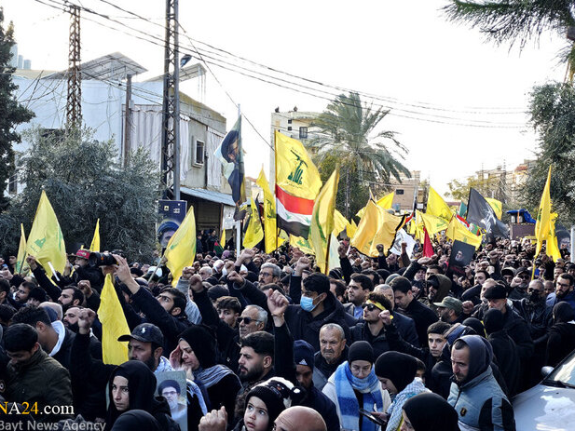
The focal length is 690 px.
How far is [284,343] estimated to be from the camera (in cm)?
452

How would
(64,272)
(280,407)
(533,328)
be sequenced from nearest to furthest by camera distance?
(280,407), (533,328), (64,272)

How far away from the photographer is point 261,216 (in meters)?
15.5

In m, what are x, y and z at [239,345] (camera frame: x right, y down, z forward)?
(-0.42, 1.14, 6.05)

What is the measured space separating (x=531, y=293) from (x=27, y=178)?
50.0 ft

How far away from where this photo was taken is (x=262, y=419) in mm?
3488

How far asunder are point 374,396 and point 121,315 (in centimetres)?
218

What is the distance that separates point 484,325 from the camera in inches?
250

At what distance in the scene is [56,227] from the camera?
33.4ft

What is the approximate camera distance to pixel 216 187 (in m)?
37.6

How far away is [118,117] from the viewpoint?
99.9 ft

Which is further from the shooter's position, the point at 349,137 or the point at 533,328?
the point at 349,137

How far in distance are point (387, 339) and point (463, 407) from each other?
1.51 meters

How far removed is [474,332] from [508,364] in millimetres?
533

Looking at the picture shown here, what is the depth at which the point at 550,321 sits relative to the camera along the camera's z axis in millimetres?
8594

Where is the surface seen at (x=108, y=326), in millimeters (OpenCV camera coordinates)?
(-1445, 896, 5586)

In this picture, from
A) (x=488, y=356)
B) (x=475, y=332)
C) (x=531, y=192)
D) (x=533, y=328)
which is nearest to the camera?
(x=488, y=356)

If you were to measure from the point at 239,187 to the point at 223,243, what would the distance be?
8343 mm

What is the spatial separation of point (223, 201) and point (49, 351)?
2899cm

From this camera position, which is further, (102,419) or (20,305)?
(20,305)

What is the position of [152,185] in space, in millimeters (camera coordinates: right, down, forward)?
(-4078, -900, 20858)

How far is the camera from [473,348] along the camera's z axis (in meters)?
4.50

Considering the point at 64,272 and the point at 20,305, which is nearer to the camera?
the point at 20,305
